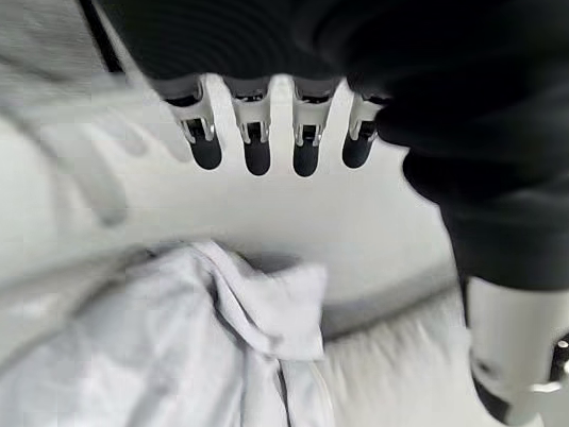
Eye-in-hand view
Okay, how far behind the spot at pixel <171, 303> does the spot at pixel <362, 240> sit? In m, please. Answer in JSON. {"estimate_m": 0.156}
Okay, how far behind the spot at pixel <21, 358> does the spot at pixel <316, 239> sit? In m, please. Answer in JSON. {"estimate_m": 0.181}
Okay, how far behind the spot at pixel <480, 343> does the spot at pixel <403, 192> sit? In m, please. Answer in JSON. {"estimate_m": 0.334}
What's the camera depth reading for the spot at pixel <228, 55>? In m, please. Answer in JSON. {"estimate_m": 0.084}
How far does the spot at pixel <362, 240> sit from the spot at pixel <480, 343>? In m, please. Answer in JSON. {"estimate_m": 0.371}
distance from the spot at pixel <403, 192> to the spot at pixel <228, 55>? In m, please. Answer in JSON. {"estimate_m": 0.366}
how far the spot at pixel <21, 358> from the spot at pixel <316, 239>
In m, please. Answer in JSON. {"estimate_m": 0.289}
